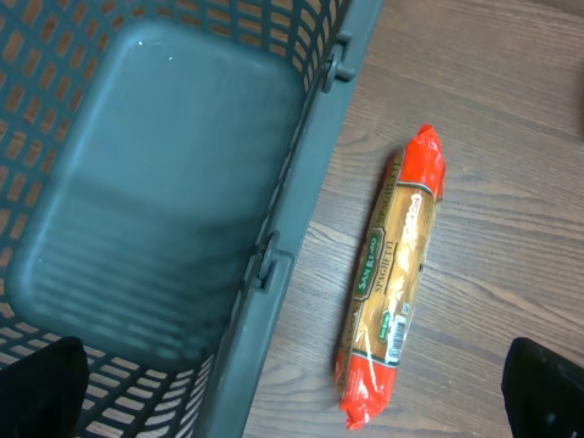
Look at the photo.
the spot at pixel (105, 353) camera distance - 39.8 cm.
distance between the spot at pixel (105, 353) and the spot at pixel (127, 62) - 32.0 cm.
nearer of the spot at pixel (270, 21) and the spot at pixel (425, 361) - The spot at pixel (270, 21).
lens-to-spot at pixel (430, 336) distance - 44.5 cm.
viewer distance to the spot at pixel (80, 123) - 43.0 cm.
